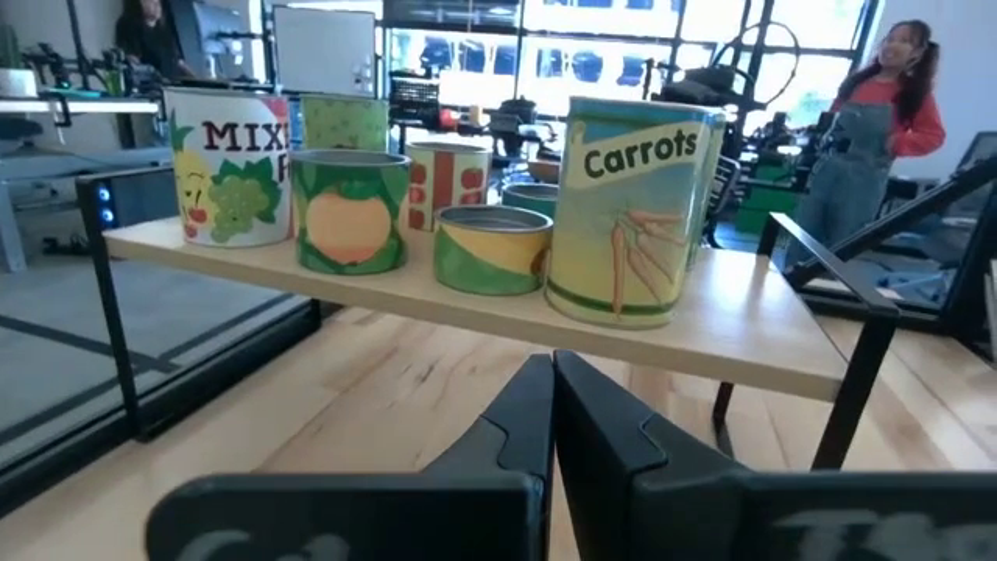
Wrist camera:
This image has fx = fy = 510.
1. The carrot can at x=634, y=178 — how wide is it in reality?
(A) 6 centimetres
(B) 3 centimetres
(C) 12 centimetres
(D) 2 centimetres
A
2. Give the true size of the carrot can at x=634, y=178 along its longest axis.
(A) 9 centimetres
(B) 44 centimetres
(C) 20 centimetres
A
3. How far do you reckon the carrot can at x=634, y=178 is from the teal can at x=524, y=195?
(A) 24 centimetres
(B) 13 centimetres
B
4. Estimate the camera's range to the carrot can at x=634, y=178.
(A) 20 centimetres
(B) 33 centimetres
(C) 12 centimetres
A
